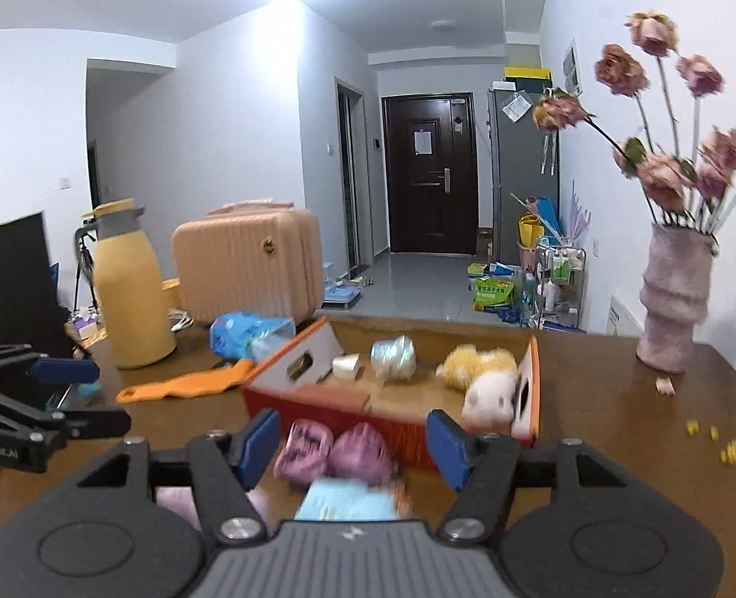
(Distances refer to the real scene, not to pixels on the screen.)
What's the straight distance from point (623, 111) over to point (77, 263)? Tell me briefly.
~322 centimetres

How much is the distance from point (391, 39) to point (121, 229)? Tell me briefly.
Estimated: 420 centimetres.

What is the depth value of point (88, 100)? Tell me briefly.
Depth: 310 centimetres.

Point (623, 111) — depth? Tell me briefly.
About 110 centimetres from the camera.

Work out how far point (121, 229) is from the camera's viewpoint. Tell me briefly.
About 57 centimetres.

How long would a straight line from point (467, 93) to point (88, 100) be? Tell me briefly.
About 456 centimetres apart.

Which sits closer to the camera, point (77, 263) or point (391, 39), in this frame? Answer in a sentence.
Point (77, 263) is in front.

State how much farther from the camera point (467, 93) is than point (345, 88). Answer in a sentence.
Point (467, 93) is 58 centimetres farther back.

